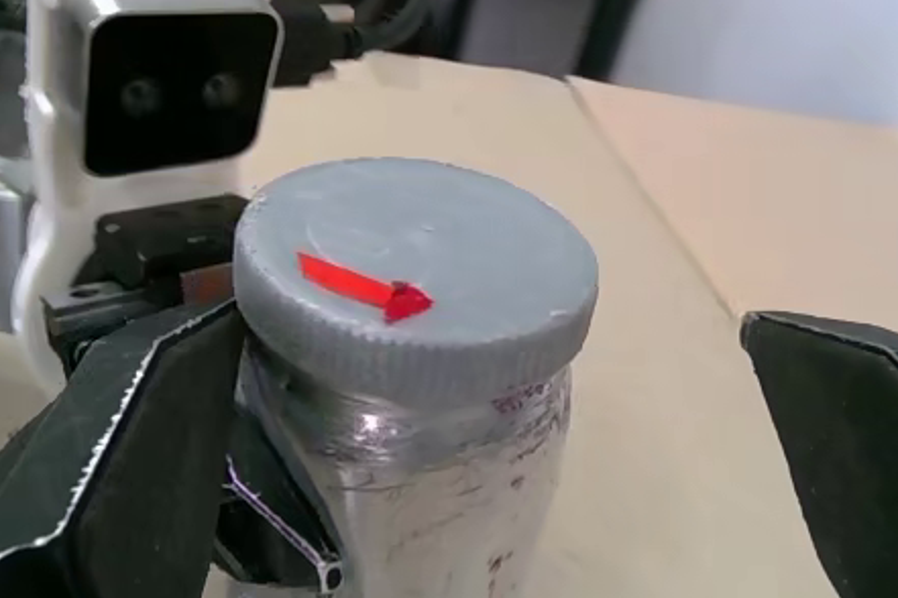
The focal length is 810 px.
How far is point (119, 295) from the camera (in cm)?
16.9
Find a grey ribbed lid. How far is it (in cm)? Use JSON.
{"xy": [503, 265], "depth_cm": 10.9}
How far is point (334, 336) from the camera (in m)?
0.09
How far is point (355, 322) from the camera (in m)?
0.09
